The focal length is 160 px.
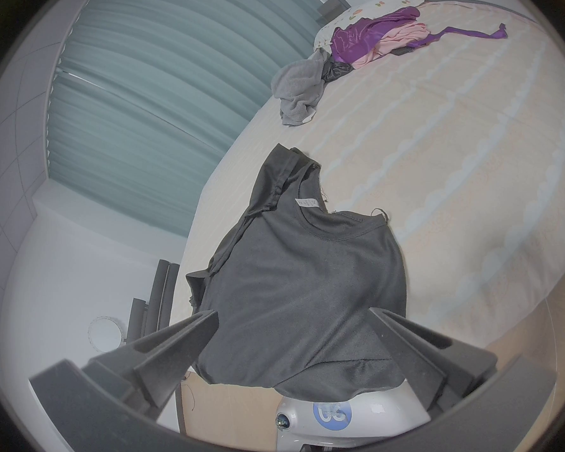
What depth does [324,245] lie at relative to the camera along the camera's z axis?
0.196m

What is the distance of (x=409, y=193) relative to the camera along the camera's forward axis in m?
0.141

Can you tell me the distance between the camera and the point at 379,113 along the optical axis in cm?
20.6

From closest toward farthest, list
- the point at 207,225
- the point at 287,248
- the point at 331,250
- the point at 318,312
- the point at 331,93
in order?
1. the point at 318,312
2. the point at 331,250
3. the point at 287,248
4. the point at 331,93
5. the point at 207,225

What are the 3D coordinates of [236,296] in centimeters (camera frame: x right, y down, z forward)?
(-9.2, 13.8, 30.2)

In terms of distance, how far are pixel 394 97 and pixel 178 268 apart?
2.760 m

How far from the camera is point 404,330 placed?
0.054 metres

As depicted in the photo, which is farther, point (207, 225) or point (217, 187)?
point (217, 187)

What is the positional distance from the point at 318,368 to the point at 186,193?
2193mm

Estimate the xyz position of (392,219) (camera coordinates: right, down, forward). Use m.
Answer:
(0.112, -0.007, 0.147)

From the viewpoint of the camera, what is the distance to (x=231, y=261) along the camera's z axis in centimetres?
37.7

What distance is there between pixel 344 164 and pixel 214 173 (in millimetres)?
1300

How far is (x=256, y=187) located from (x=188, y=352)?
0.303 m

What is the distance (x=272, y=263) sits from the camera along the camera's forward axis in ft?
0.851

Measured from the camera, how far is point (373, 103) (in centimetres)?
22.4

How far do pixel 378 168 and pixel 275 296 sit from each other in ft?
0.722

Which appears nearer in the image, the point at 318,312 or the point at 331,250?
the point at 318,312

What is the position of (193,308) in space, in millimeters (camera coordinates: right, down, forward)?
(-277, 254, 440)

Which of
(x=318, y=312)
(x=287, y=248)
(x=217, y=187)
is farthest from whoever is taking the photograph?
(x=217, y=187)

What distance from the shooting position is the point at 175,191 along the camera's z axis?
1.799 metres

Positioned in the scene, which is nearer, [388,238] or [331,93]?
[388,238]

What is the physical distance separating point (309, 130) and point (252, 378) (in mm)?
495

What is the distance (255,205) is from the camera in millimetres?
329
